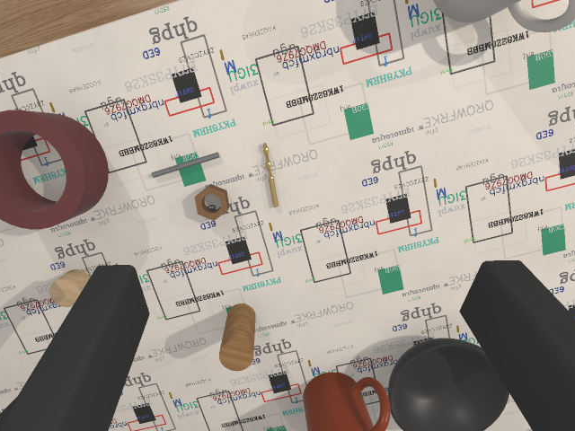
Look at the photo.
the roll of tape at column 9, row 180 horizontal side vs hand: Left.
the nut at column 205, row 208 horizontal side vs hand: Left.
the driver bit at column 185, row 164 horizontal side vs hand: Left.
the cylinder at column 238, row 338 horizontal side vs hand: Left.
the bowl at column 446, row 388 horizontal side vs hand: Right.
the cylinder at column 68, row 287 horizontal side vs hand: Left.
